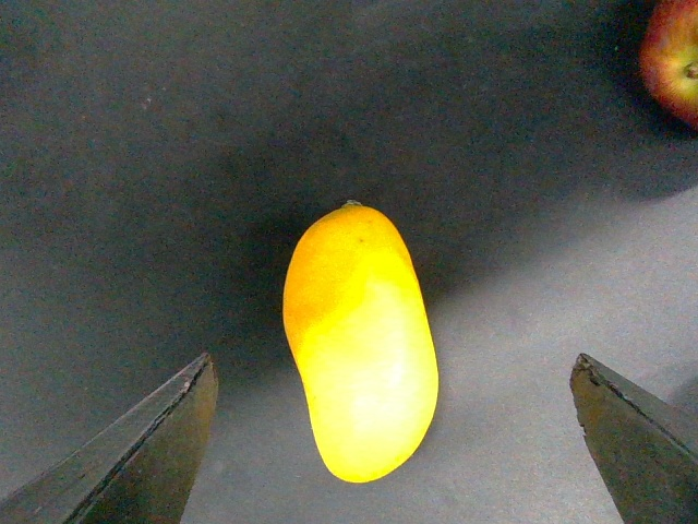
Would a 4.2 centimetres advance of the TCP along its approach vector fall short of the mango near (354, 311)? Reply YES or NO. YES
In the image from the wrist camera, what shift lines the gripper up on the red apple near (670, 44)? 12.5 centimetres to the right, then 6.0 centimetres up
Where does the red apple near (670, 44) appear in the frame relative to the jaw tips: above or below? above
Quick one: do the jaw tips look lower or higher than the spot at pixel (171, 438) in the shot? higher
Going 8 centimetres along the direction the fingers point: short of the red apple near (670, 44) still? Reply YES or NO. YES
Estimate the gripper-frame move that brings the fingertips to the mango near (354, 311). 0.6 centimetres to the left, then 3.0 centimetres down, then 6.3 centimetres forward
